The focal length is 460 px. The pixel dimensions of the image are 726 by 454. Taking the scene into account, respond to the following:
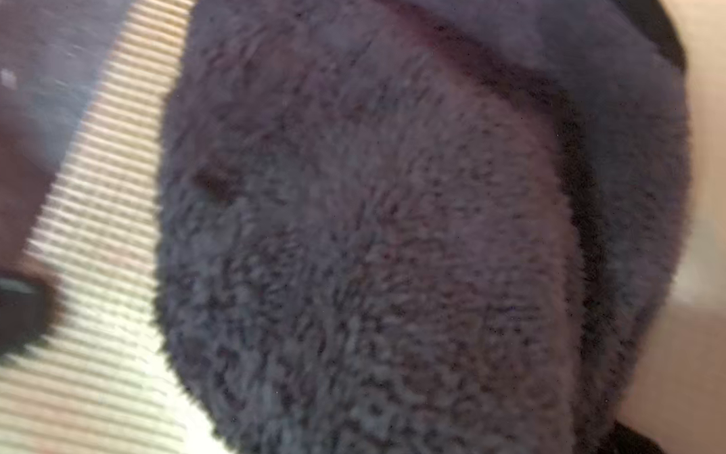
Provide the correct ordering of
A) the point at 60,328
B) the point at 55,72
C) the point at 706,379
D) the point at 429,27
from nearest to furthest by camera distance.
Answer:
the point at 706,379
the point at 429,27
the point at 60,328
the point at 55,72

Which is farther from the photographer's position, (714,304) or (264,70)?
(264,70)

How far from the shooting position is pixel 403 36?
9.8 cm

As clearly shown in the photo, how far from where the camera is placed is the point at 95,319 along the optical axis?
12.7 centimetres

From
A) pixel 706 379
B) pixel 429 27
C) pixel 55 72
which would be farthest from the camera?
pixel 55 72

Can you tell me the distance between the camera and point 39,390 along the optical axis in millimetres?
126

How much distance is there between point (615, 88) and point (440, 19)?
0.042 meters

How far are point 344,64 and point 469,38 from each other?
2.8cm

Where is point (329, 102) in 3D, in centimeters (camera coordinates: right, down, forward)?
(-0.5, -2.3, 9.4)

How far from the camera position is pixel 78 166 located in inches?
5.77

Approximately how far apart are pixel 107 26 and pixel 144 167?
0.156ft

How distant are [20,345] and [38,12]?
0.099 m

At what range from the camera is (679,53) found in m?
0.090

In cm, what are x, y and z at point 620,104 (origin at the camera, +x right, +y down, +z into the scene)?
(5.7, -2.6, 9.1)

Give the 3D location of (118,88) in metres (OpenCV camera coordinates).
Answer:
(-0.065, -0.036, 0.147)

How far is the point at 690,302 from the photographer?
0.082 metres

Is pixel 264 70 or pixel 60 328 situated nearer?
pixel 264 70

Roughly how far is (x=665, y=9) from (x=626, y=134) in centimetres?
3.2

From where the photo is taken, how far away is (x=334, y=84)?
0.315 feet

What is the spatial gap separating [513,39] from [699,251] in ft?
0.195

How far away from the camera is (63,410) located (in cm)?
12.3

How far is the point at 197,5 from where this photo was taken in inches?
5.06

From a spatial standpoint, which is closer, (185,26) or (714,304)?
(714,304)
